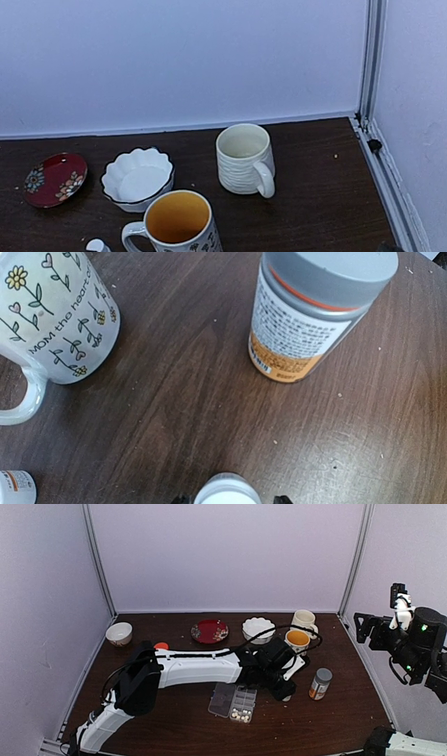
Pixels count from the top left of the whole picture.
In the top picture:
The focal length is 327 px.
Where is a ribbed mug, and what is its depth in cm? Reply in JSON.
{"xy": [245, 159], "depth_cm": 50.4}
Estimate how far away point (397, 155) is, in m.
0.57
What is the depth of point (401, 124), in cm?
55.0
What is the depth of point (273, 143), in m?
0.65
